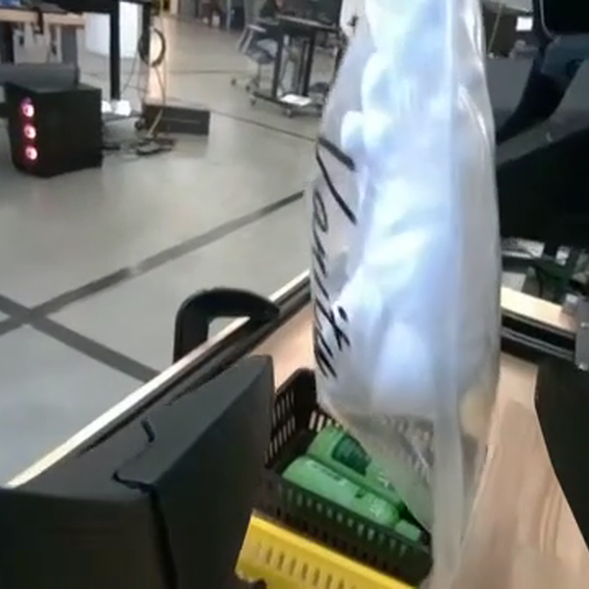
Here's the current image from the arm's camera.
### Does the white packet seen at (400, 190) need moving right or left to be centred horizontally in the frame?
left

### Versus the white packet seen at (400, 190), is the yellow bin seen at (283, 562) further right or further left in the image?
left

### Suppose the white packet seen at (400, 190) doesn't move. Would the yellow bin seen at (283, 562) have to travel farther from the camera or closer to the camera to reach it?
closer

### In the image, going from the yellow bin seen at (283, 562) to the white packet seen at (400, 190), is the direction up or down?
up

